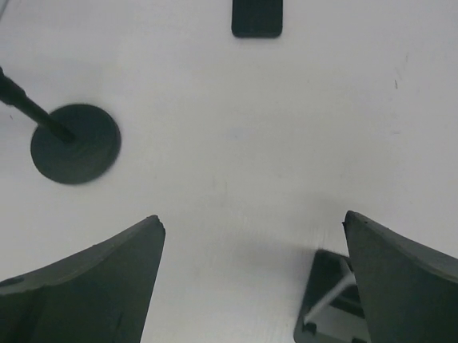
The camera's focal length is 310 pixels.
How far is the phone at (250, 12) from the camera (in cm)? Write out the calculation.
Real size ≈ 7.0 cm
Edges: (232, 12), (282, 12)
Size in the image = 282 - 232 = 50 px
Distance from the camera = focal length * real size / size in the image = 310 * 7.0 / 50 = 43.4 cm
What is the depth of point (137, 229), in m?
0.12
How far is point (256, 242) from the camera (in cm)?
38.7
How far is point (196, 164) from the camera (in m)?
0.41
